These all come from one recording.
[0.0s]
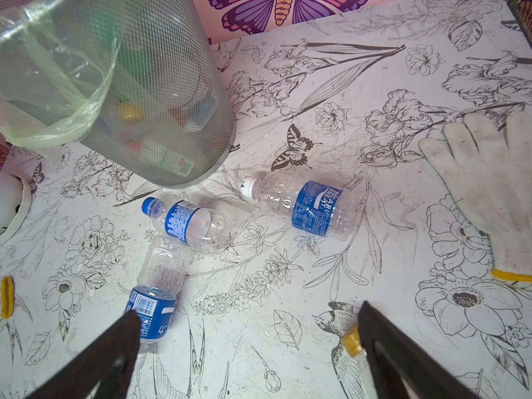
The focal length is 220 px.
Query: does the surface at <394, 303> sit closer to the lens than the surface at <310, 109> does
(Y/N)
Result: Y
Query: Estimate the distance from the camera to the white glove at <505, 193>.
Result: 305 millimeters
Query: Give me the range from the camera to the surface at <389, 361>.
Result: 82 millimeters
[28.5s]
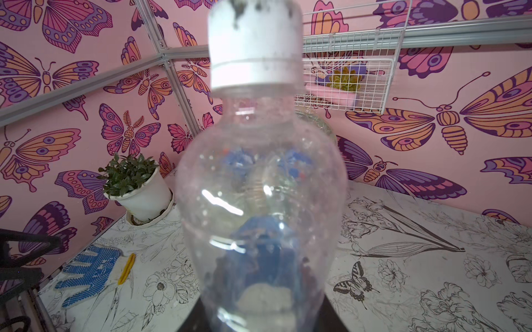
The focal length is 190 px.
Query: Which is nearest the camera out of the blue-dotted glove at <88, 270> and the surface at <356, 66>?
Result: the surface at <356, 66>
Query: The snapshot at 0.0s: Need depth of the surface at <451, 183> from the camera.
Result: 323 millimeters
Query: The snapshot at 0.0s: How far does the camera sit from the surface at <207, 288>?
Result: 339 millimeters
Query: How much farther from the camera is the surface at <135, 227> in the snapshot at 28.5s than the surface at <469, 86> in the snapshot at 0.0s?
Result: 253 millimeters
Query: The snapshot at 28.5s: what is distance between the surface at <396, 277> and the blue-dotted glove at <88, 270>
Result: 803 millimeters
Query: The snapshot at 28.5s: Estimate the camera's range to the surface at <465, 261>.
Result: 411 millimeters
